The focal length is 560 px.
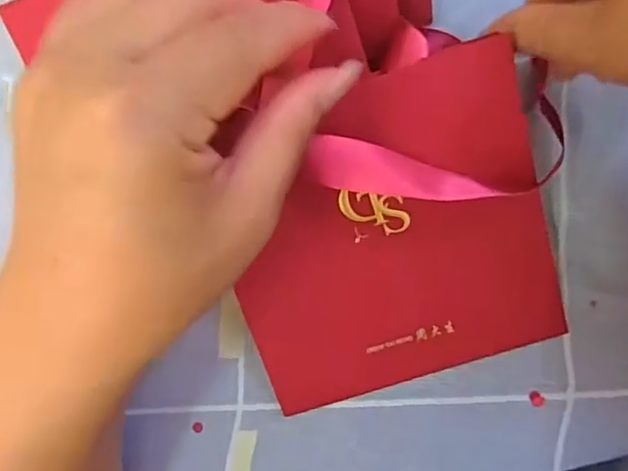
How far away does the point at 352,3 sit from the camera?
0.239 meters

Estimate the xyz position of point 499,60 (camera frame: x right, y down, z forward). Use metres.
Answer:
(0.072, -0.068, 0.218)

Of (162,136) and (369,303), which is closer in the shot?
(162,136)

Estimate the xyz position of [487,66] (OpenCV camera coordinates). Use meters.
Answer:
(0.068, -0.066, 0.219)

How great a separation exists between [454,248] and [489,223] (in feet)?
0.060

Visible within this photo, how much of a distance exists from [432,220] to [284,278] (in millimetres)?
70

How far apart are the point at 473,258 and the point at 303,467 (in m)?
0.129

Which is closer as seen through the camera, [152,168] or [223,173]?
[152,168]

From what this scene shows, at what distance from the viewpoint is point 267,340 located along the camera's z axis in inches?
10.23

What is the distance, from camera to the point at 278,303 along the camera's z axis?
25.5 cm

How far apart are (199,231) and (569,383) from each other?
195mm

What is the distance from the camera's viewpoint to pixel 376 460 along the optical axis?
0.268 metres

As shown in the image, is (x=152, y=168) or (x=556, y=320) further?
(x=556, y=320)

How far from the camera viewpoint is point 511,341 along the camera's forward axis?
0.259 m

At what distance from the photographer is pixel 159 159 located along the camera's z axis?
5.52 inches

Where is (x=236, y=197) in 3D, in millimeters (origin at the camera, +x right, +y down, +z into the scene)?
(-23, -11, 165)

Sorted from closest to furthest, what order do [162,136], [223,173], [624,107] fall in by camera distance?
[162,136]
[223,173]
[624,107]

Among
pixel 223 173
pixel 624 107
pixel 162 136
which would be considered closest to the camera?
pixel 162 136

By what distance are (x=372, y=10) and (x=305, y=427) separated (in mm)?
194

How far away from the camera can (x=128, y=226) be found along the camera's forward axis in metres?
0.146

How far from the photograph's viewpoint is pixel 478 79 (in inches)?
8.64

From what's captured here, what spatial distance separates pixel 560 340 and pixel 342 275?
4.26 inches

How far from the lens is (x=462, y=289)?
0.830ft
